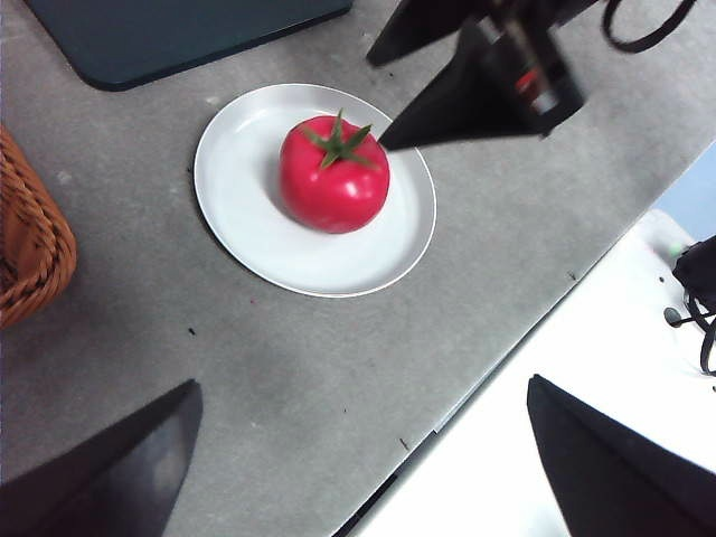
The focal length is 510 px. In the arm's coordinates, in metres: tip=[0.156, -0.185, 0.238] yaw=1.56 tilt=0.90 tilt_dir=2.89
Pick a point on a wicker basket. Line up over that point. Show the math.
Wicker basket: at (28, 241)
Where the gripper would land: (268, 489)
Gap right in the image ~ -0.142 m
Gap up in the image ~ 0.112 m
Image right, in the arm's axes = (cos(yaw), sin(yaw)) = (cos(1.56), sin(1.56)) = (0.011, 1.000)
Image up, in the arm's axes = (-sin(yaw), cos(yaw)) = (-1.000, 0.011)
Move = gap right * image right + gap up * image up = -0.142 * (0.011, 1.000) + 0.112 * (-1.000, 0.011) = (-0.114, -0.141) m
Target = tip + move = (0.156, -0.185) + (-0.114, -0.141) = (0.042, -0.326) m
Distance to move = sqrt((-0.114)**2 + (-0.141)**2) = 0.181 m
Lined up before the move (within 0.02 m)? 0.181 >= 0.02, so no
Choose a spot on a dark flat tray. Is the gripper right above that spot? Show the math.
Dark flat tray: at (168, 34)
Where the gripper would land: (268, 489)
Gap right in the image ~ -0.110 m
Gap up in the image ~ 0.327 m
Image right, in the arm's axes = (cos(yaw), sin(yaw)) = (cos(1.56), sin(1.56)) = (0.011, 1.000)
Image up, in the arm's axes = (-sin(yaw), cos(yaw)) = (-1.000, 0.011)
Move = gap right * image right + gap up * image up = -0.110 * (0.011, 1.000) + 0.327 * (-1.000, 0.011) = (-0.328, -0.106) m
Target = tip + move = (0.156, -0.185) + (-0.328, -0.106) = (-0.172, -0.291) m
Distance to move = sqrt((-0.328)**2 + (-0.106)**2) = 0.345 m
Lined up (within 0.02 m)? 0.345 >= 0.02, so no
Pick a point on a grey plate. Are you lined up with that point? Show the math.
Grey plate: at (257, 241)
Where the gripper would land: (268, 489)
Gap right in the image ~ -0.023 m
Gap up in the image ~ 0.160 m
Image right, in the arm's axes = (cos(yaw), sin(yaw)) = (cos(1.56), sin(1.56)) = (0.011, 1.000)
Image up, in the arm's axes = (-sin(yaw), cos(yaw)) = (-1.000, 0.011)
Move = gap right * image right + gap up * image up = -0.023 * (0.011, 1.000) + 0.160 * (-1.000, 0.011) = (-0.160, -0.021) m
Target = tip + move = (0.156, -0.185) + (-0.160, -0.021) = (-0.004, -0.206) m
Distance to move = sqrt((-0.160)**2 + (-0.021)**2) = 0.161 m
Lined up (within 0.02 m)? 0.161 >= 0.02, so no
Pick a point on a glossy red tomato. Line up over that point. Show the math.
Glossy red tomato: at (333, 176)
Where the gripper would land: (268, 489)
Gap right in the image ~ 0.020 m
Gap up in the image ~ 0.185 m
Image right, in the arm's axes = (cos(yaw), sin(yaw)) = (cos(1.56), sin(1.56)) = (0.011, 1.000)
Image up, in the arm's axes = (-sin(yaw), cos(yaw)) = (-1.000, 0.011)
Move = gap right * image right + gap up * image up = 0.020 * (0.011, 1.000) + 0.185 * (-1.000, 0.011) = (-0.185, 0.022) m
Target = tip + move = (0.156, -0.185) + (-0.185, 0.022) = (-0.029, -0.163) m
Distance to move = sqrt((-0.185)**2 + 0.022**2) = 0.186 m
Lined up before the move (within 0.02 m)? 0.186 >= 0.02, so no
